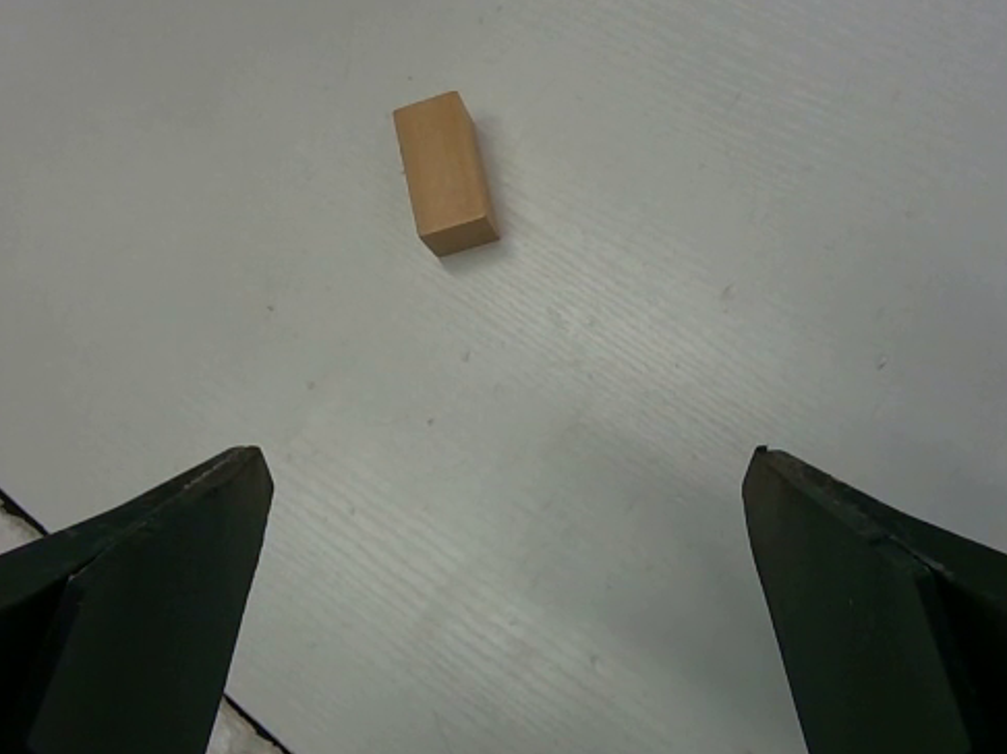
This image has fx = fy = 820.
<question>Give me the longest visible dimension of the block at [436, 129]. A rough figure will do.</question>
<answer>5cm.</answer>
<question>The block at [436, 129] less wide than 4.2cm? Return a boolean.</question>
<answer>True</answer>
